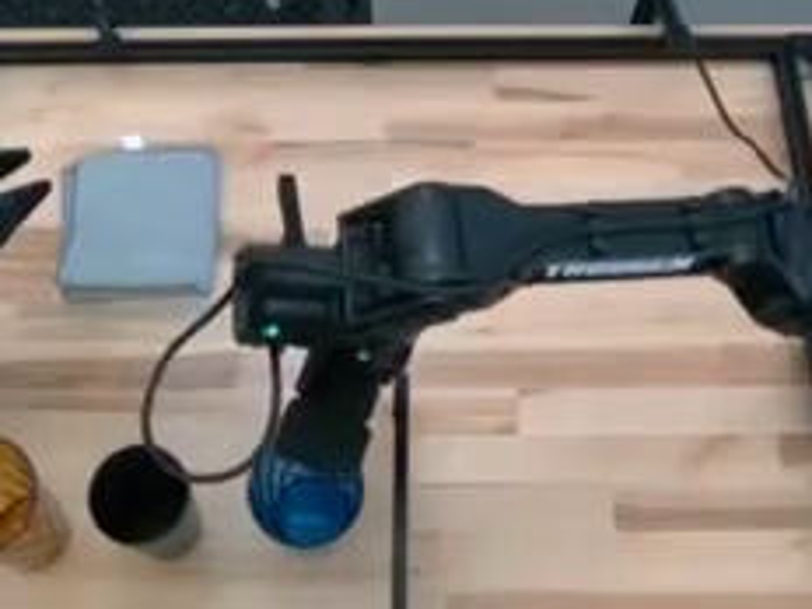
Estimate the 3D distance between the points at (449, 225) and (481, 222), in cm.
2.0
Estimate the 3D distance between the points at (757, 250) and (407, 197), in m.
0.209
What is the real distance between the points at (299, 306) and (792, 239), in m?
0.322
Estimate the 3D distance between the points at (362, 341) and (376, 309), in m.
0.086
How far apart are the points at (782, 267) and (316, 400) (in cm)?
31.4
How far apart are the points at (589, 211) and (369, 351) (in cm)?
18.0
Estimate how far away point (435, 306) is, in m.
0.639
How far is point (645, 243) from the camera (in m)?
0.656
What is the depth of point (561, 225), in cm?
65.7
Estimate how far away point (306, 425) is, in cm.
75.3
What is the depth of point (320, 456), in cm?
75.1
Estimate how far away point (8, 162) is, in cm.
90.4
